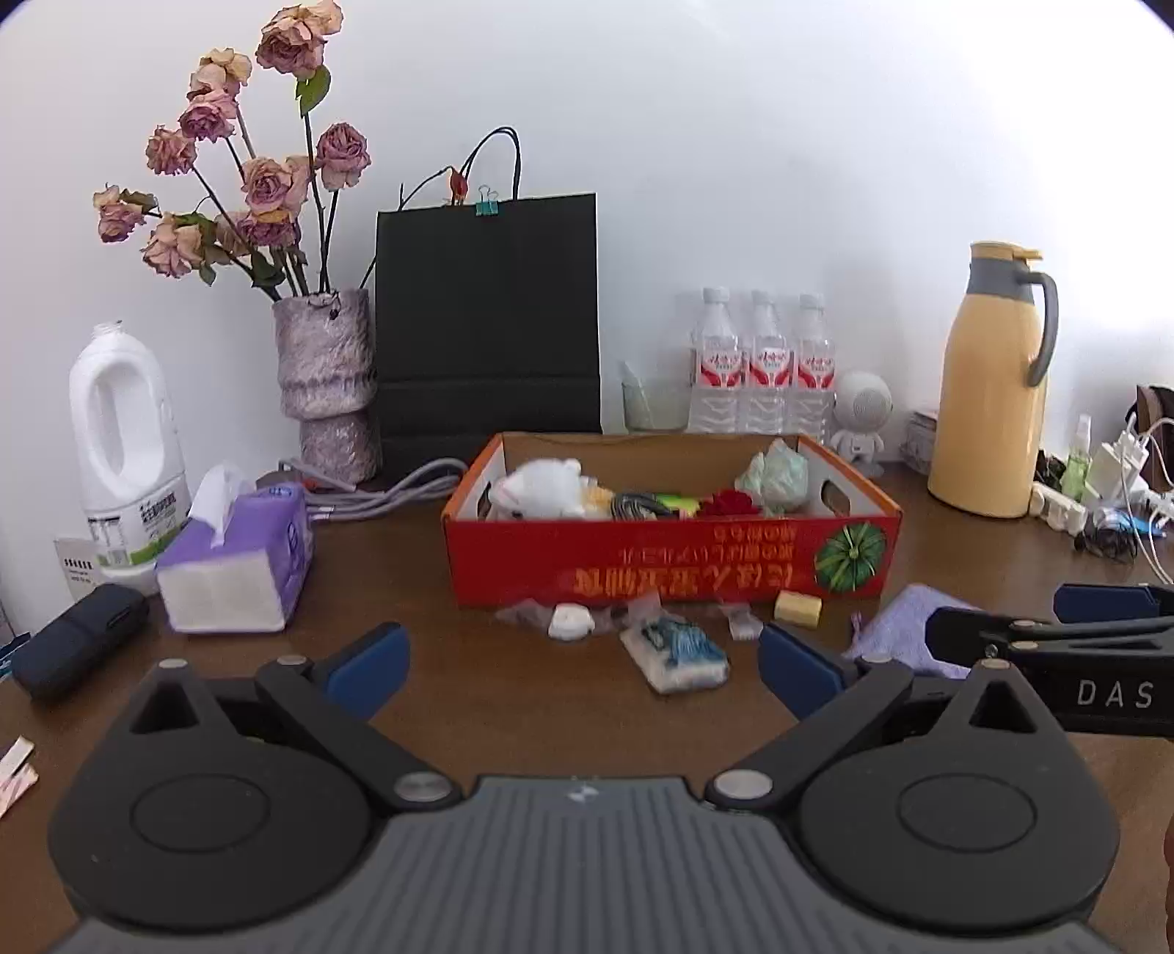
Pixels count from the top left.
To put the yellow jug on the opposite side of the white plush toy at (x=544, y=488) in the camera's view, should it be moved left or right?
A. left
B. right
A
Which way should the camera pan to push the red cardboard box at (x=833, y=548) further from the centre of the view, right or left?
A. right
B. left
B
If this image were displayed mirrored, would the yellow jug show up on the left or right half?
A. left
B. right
A
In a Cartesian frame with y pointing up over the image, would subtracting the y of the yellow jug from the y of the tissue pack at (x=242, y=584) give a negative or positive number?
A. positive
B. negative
B
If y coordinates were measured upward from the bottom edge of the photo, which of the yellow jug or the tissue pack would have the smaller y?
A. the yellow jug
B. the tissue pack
B
